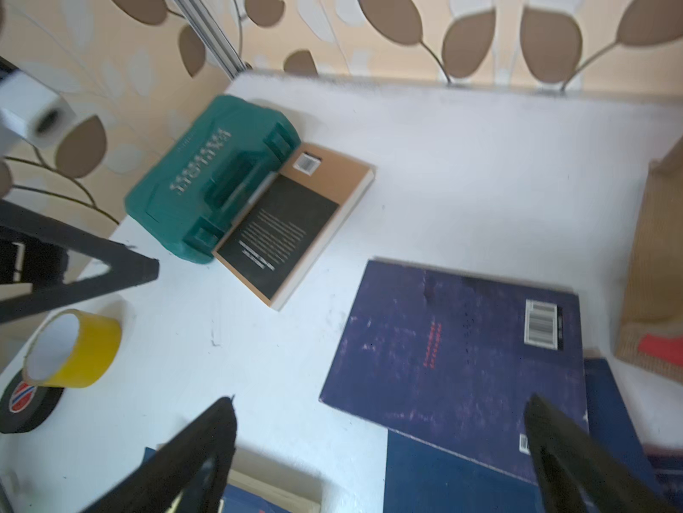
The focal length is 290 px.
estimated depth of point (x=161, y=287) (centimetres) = 48
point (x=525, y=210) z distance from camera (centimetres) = 30
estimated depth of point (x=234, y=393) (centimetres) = 35
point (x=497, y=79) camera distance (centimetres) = 40
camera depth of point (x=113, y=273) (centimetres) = 19
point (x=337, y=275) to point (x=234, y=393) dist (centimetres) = 17
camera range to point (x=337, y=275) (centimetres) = 36
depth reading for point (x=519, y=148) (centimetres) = 34
